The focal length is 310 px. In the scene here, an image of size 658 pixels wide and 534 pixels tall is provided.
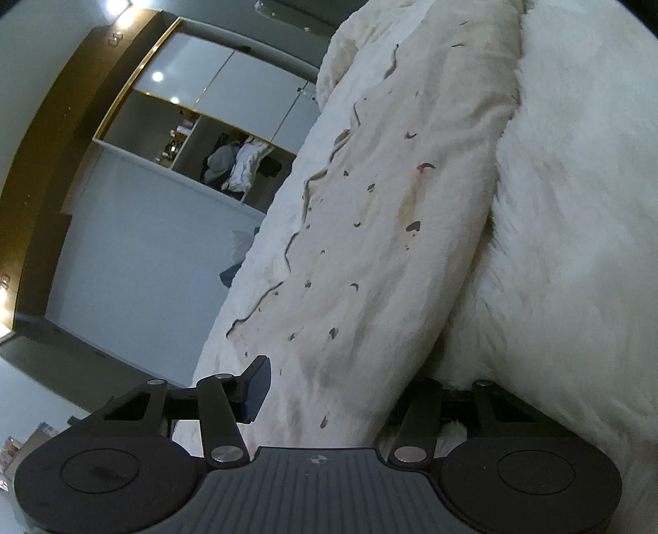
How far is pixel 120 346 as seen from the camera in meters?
2.339

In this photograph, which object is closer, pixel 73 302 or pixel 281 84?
pixel 281 84

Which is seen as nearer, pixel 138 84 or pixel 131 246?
pixel 138 84

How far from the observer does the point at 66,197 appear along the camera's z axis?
6.021 ft

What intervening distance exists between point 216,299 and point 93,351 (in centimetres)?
131.8

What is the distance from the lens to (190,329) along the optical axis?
2.389m

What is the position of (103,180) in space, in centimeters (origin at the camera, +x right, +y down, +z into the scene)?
(-180.5, -94.1, 198.7)

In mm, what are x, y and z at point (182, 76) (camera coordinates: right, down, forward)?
(-970, -1535, 1632)

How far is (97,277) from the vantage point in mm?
2165

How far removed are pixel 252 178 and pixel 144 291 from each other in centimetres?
128.7

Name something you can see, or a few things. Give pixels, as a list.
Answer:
- shaggy white blanket (576, 247)

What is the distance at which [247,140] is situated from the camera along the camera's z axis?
75.96 inches

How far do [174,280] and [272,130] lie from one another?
1.360 metres

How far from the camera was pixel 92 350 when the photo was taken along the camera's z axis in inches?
87.17

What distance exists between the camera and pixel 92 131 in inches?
68.61

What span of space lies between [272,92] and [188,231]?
1.201 metres

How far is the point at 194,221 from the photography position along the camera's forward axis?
2.185 metres

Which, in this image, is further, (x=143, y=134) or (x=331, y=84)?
(x=143, y=134)
